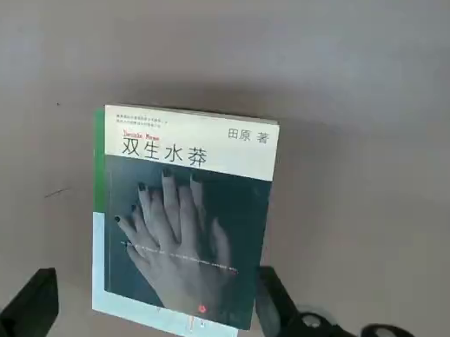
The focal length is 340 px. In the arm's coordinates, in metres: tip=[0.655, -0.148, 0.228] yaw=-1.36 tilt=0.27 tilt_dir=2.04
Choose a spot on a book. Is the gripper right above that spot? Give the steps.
Book: at (185, 175)
Spot straight below the gripper: (214, 178)
Offset right in the picture ≈ -0.029 m
Offset up in the picture ≈ 0.000 m
Picture right, in the arm's axes = (cos(yaw), sin(yaw)) = (cos(-1.36), sin(-1.36)) = (0.209, -0.978)
Picture up, in the arm's axes = (-sin(yaw), cos(yaw)) = (0.978, 0.209)
Move = offset right × picture right + offset up × picture up = -0.029 × (0.209, -0.978) + 0.000 × (0.978, 0.209) = (-0.006, 0.028) m
Target = tip + move = (0.655, -0.148) + (-0.006, 0.028) = (0.649, -0.120) m
Distance to move = √((-0.006)² + 0.028²) = 0.029 m
Lined up (within 0.02 m)? 0.029 ≥ 0.02, so no
